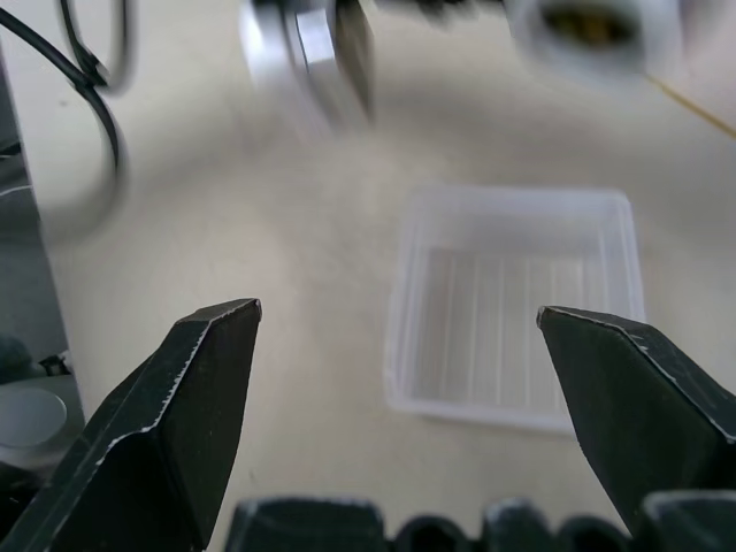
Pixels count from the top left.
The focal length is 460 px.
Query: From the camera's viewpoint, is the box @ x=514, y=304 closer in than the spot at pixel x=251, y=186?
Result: Yes.
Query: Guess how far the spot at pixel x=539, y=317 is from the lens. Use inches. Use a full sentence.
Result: In this image, the depth of the spot at pixel x=539, y=317 is roughly 4.1 inches.
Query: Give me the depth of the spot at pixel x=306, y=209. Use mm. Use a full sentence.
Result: From the lens, the spot at pixel x=306, y=209 is about 292 millimetres away.
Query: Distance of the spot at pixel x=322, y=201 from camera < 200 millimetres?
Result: No.
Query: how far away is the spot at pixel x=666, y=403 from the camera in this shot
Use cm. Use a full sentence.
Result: The camera is separated from the spot at pixel x=666, y=403 by 6.5 centimetres.
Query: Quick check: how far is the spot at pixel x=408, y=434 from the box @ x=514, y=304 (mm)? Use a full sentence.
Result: The Euclidean distance from the spot at pixel x=408, y=434 to the box @ x=514, y=304 measures 88 millimetres.
